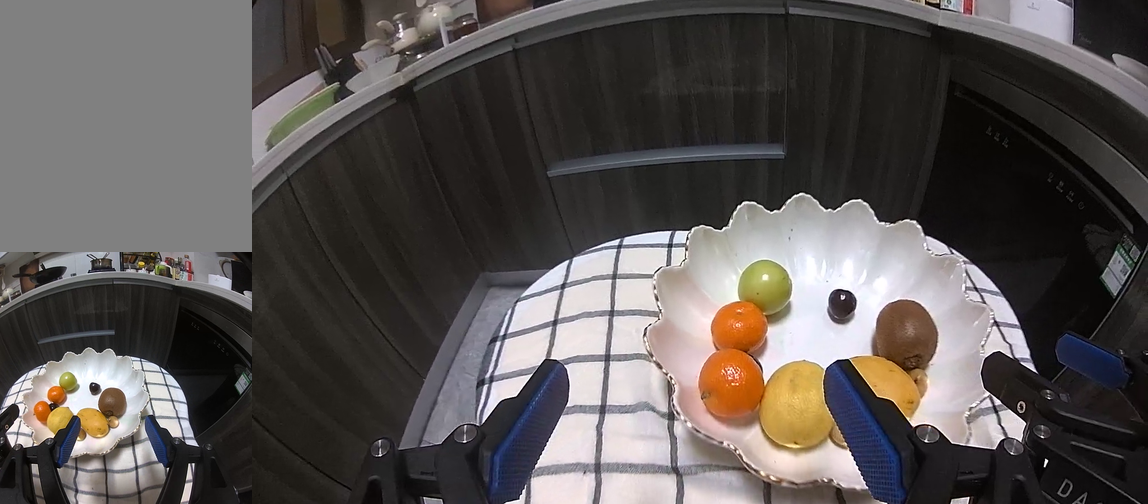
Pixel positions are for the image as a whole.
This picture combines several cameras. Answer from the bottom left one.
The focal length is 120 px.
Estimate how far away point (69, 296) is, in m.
0.535
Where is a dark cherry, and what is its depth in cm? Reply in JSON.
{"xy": [94, 387], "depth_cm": 29.2}
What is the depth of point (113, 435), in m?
0.218
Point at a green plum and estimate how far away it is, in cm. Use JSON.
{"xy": [68, 381], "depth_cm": 28.8}
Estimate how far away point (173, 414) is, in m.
0.260
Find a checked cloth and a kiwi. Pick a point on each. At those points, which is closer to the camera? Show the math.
Checked cloth: pixel (161, 391), depth ≈ 31.0 cm
Kiwi: pixel (112, 402), depth ≈ 23.1 cm
Depths: 23.1 < 31.0
Answer: kiwi
